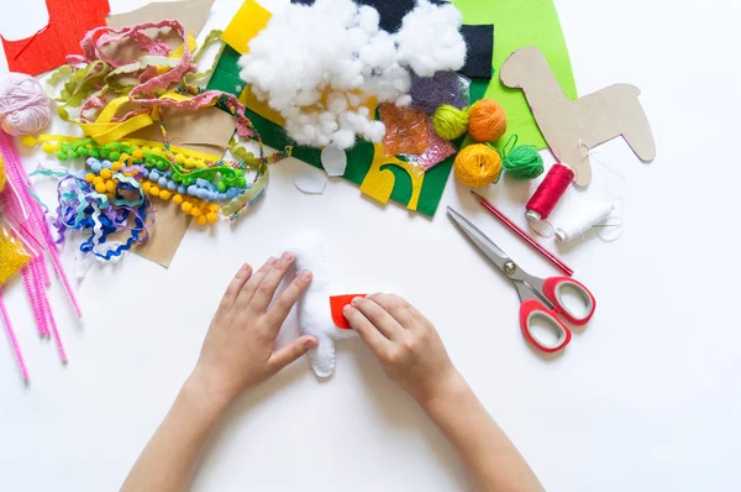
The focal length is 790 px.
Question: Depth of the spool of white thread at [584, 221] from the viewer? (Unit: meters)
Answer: About 0.742 meters

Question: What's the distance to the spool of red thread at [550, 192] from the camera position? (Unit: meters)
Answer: About 0.738 meters

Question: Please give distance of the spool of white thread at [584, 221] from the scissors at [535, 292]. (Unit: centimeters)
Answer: About 8.1 centimeters

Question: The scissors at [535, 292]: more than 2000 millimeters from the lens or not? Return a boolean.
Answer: False

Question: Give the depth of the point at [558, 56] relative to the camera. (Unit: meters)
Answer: About 0.776 meters

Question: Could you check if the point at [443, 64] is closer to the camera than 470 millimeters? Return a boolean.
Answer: False

